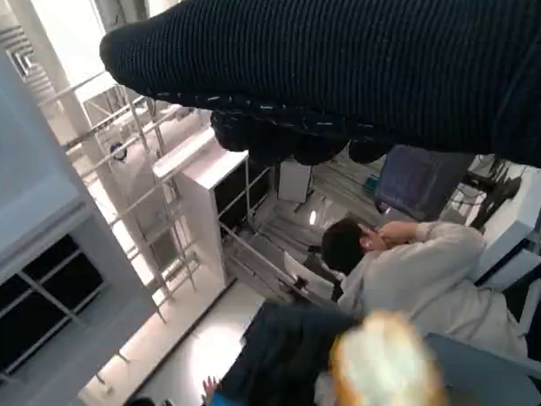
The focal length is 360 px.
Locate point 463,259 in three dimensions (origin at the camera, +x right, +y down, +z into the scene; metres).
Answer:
(0.579, 0.168, 1.087)

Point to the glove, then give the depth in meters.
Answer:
(360, 65), 0.060 meters

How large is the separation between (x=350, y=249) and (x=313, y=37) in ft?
4.230

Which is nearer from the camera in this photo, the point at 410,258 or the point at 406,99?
the point at 406,99

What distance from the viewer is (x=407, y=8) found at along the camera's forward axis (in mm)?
56

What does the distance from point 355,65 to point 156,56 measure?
0.042 metres

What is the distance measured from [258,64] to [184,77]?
1.8 cm

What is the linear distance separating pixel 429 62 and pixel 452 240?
3.839ft

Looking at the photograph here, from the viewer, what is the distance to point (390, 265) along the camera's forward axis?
1.111 m

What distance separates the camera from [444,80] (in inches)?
2.20

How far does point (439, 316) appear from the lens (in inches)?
41.88

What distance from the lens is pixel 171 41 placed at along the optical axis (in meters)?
0.073

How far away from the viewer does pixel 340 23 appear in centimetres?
6.0

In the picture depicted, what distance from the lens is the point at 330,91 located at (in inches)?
2.53

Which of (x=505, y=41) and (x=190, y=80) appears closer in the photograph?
(x=505, y=41)

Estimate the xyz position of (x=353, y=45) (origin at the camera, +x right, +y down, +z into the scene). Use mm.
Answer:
(14, -26, 60)

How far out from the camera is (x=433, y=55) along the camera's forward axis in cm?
5.5

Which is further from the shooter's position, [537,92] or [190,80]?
[190,80]
